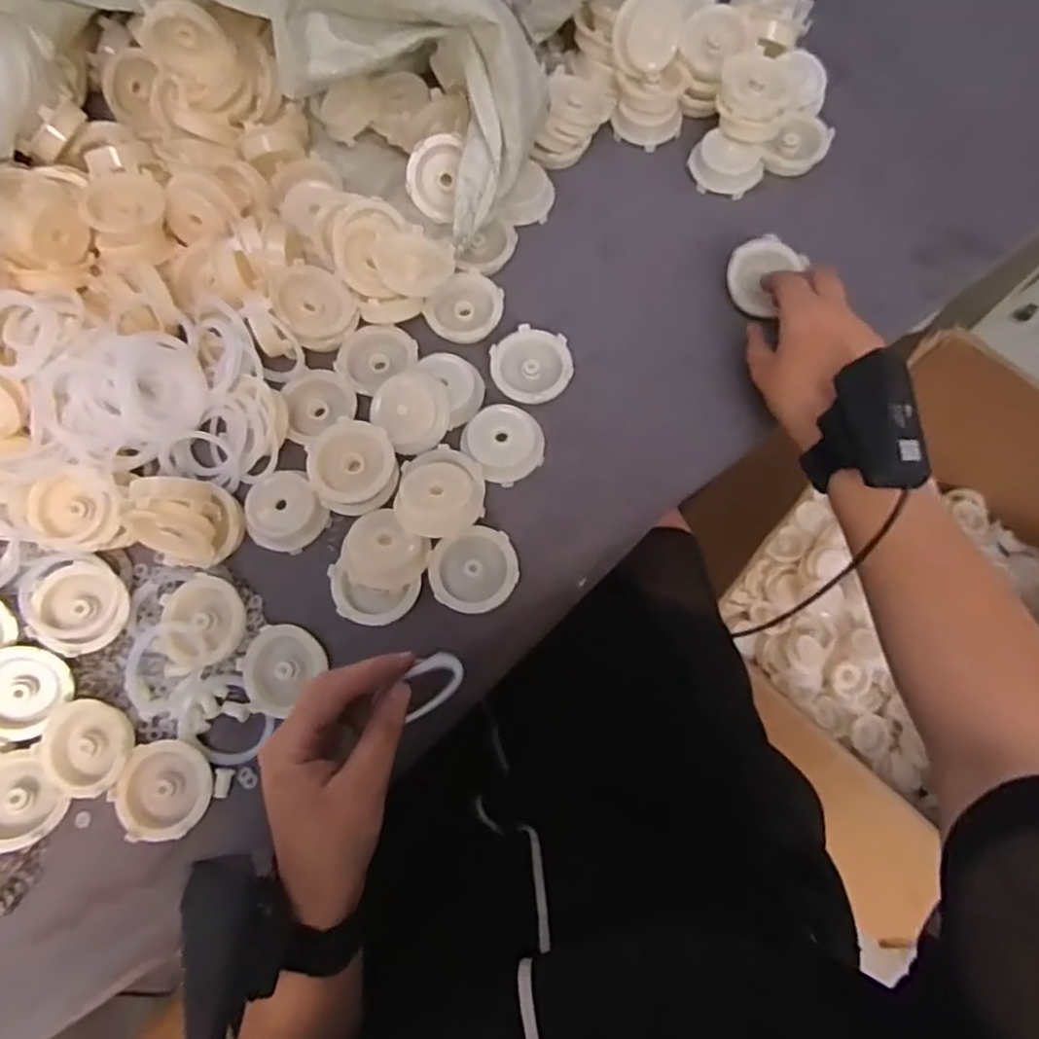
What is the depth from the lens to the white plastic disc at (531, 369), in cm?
45.7
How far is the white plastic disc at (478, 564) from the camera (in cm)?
41.7
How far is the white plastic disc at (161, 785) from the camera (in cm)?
39.1
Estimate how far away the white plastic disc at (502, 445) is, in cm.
44.1
